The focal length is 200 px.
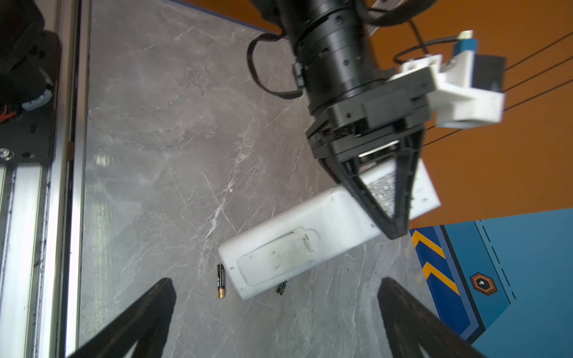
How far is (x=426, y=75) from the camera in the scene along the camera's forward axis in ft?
0.37

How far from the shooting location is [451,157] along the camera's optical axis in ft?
1.70

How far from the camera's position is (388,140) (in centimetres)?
13.3

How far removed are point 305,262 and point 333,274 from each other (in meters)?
0.30

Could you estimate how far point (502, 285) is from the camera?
45.1cm

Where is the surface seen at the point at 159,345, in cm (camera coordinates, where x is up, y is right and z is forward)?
(-6.5, -4.8, 8.0)

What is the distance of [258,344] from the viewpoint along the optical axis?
308 millimetres

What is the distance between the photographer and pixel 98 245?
259mm

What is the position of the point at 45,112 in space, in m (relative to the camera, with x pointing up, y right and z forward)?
(0.076, -0.315, 0.270)

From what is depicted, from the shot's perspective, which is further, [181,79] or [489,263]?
[489,263]

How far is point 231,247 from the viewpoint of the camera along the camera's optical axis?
166mm

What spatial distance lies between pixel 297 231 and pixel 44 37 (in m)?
0.45

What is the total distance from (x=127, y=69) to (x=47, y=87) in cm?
10.9

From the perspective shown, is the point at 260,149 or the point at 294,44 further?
the point at 260,149

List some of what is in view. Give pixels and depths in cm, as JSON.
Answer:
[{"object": "desk", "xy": [155, 155], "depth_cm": 32.5}, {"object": "battery", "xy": [221, 280], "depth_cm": 30.6}]

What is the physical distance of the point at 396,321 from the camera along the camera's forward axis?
0.08m

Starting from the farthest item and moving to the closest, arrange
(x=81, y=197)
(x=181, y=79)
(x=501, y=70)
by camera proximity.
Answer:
(x=181, y=79), (x=81, y=197), (x=501, y=70)

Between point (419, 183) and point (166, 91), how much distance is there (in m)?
0.41
